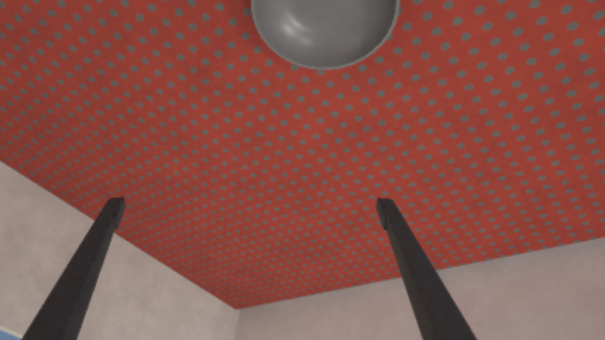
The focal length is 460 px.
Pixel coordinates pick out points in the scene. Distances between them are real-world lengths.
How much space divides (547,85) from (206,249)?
0.560 metres

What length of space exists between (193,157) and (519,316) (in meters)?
0.496

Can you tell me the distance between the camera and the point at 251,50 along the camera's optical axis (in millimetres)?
464

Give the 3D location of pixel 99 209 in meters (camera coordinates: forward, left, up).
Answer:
(0.725, 0.335, -0.066)

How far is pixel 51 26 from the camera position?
46.0 centimetres

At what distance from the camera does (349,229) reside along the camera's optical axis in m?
0.693

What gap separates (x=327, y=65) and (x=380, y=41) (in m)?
0.053

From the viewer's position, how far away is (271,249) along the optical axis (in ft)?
2.499

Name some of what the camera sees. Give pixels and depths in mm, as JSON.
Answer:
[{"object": "bowl", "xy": [325, 2], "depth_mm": 414}]

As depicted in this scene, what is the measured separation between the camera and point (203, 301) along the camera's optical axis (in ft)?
2.963

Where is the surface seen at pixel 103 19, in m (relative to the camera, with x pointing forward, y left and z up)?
(0.449, 0.204, 0.155)

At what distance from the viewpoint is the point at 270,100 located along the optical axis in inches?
20.24

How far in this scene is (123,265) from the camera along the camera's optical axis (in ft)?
2.539

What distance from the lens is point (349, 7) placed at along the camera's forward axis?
417mm

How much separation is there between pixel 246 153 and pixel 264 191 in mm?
80
